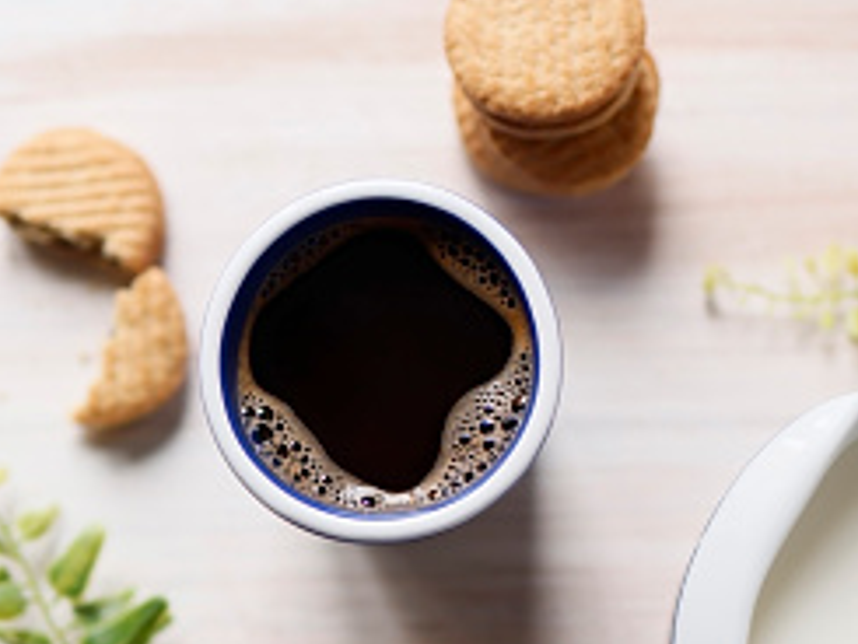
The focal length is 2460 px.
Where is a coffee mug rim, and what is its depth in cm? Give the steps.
Position in the image: (404, 519)
Opposite edges: (211, 432), (551, 302)
Span in the image = sqrt((551 - 211)**2 + (432 - 302)**2) = 364 px
Real span ~ 7.9 cm
Distance = focal length * real span / span in the image = 2460 * 7.9 / 364 = 53.4 cm
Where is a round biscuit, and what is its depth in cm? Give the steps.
Position in the image: (565, 152)
Opposite edges: (471, 159), (653, 131)
Span in the image = sqrt((653 - 471)**2 + (159 - 131)**2) = 184 px
Real span ~ 4.5 cm
Distance = focal length * real span / span in the image = 2460 * 4.5 / 184 = 60.2 cm
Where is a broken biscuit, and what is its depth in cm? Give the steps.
Position in the image: (82, 197)
Opposite edges: (1, 166), (166, 232)
Span in the image = sqrt((166 - 1)**2 + (232 - 166)**2) = 178 px
Real span ~ 4.4 cm
Distance = focal length * real span / span in the image = 2460 * 4.4 / 178 = 60.8 cm
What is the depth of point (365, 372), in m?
0.565
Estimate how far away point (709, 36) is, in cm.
61.9
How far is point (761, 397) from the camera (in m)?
0.617
